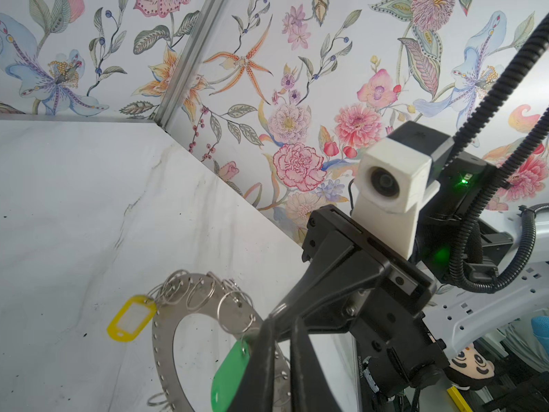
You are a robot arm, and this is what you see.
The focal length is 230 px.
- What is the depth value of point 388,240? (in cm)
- about 17.2 centimetres
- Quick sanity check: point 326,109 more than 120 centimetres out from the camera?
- nope
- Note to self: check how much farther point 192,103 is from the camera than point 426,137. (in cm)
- about 58.1 centimetres
